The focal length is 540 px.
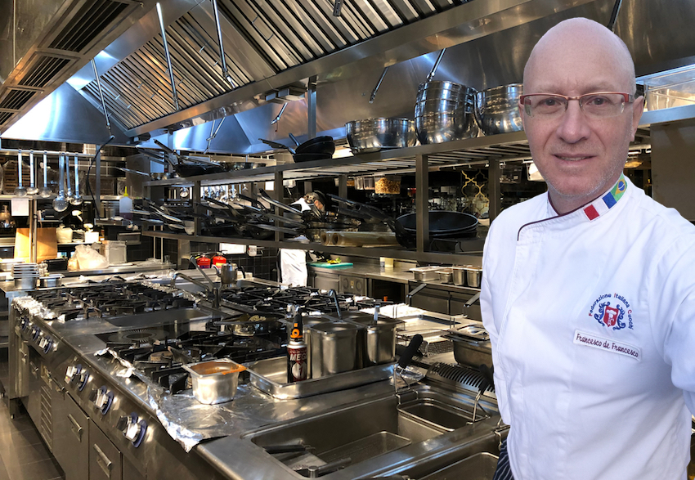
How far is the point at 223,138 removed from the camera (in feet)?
18.3

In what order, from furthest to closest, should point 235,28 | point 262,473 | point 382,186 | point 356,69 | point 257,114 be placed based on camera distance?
point 382,186 > point 257,114 > point 235,28 > point 356,69 > point 262,473

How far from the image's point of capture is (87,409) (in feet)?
8.77

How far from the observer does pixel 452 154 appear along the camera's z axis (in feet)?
6.68

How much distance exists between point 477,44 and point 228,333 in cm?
210

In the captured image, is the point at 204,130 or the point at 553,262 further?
the point at 204,130

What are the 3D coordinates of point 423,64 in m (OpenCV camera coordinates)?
(0.45, -1.06, 3.26)

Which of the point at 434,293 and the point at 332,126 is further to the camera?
the point at 434,293

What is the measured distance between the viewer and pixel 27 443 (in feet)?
13.6

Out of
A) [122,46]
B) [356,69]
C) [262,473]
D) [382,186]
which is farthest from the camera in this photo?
[382,186]

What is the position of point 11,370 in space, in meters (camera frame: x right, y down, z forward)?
(-2.91, 1.13, 4.70)

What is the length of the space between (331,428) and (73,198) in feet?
18.2

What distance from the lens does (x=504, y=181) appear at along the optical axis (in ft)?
20.3

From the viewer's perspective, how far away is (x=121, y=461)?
2.29 metres

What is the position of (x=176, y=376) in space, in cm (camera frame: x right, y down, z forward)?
(-70, 56, 222)

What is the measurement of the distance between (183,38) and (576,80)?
10.5 ft

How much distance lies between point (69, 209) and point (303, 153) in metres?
5.98

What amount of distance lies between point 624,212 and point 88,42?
97.8 inches

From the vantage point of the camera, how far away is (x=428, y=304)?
576cm

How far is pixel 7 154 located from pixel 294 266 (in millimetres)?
3847

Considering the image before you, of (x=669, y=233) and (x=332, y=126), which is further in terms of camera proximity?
(x=332, y=126)

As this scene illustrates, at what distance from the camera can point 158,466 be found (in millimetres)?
1948

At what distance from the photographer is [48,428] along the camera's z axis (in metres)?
3.65
